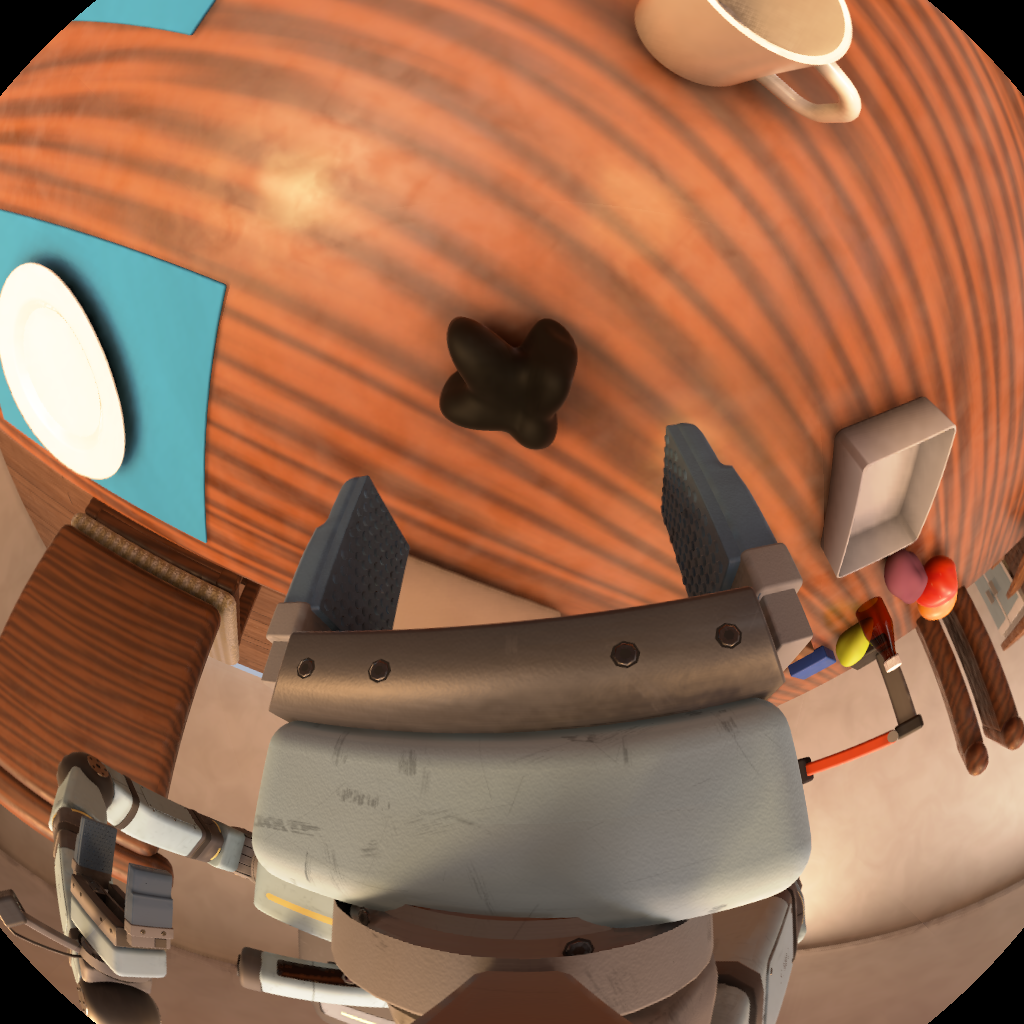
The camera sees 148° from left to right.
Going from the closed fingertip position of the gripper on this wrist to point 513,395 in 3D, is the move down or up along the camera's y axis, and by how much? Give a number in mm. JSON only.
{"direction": "up", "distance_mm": 56}

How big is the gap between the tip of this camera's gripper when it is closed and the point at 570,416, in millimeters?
155

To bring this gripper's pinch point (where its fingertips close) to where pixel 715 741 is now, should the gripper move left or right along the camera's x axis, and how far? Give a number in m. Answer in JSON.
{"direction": "right", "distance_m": 0.026}

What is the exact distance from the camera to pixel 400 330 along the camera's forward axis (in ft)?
0.734

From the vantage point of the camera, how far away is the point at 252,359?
229mm

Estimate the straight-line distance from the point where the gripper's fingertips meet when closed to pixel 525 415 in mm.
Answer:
101

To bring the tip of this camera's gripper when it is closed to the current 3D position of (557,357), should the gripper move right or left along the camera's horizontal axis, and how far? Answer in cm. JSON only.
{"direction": "right", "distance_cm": 2.0}

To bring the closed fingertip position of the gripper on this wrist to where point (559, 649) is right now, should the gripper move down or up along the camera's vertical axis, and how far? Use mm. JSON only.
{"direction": "down", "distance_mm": 29}

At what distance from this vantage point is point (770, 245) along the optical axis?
0.169 m

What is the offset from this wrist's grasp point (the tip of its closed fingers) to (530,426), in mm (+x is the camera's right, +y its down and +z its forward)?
(7, -42, 91)

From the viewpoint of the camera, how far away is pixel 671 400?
256 mm

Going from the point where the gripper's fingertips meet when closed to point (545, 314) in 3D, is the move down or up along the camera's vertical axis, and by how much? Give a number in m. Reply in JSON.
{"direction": "up", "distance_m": 0.112}

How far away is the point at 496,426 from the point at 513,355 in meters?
0.045

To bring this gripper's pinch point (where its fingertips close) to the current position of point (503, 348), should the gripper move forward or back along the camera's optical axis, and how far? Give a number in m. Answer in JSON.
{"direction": "forward", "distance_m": 0.059}

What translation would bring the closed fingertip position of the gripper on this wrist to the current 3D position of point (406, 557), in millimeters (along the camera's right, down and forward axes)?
(-43, 23, 15)

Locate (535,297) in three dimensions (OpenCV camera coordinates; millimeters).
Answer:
(14, -126, 210)

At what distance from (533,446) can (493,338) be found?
7.1cm

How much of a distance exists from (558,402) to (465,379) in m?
0.049

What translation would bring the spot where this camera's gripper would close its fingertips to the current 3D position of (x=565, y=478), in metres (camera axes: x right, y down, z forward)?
(0.039, -0.020, 0.178)

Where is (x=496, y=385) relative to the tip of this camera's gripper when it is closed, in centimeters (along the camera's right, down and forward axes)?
(-1.1, -5.8, 6.3)
